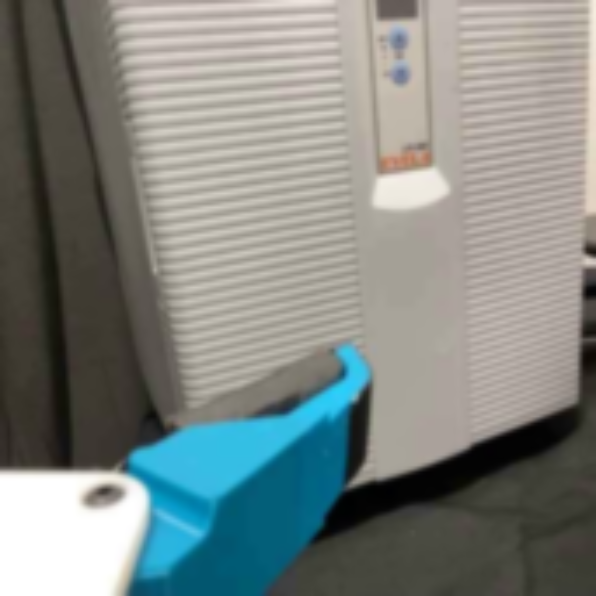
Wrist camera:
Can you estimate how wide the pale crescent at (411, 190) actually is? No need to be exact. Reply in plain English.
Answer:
About 2 cm.
